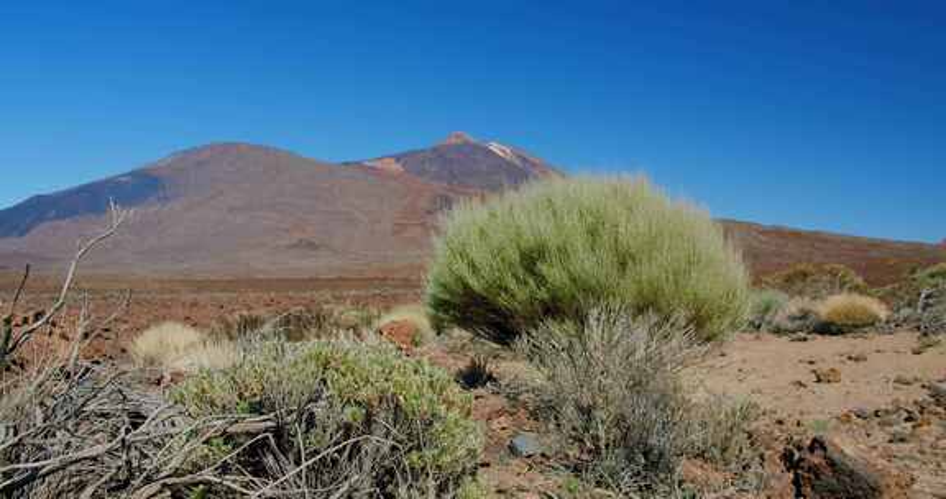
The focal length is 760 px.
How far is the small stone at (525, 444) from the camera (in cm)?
471.5
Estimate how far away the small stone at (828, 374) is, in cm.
732.8
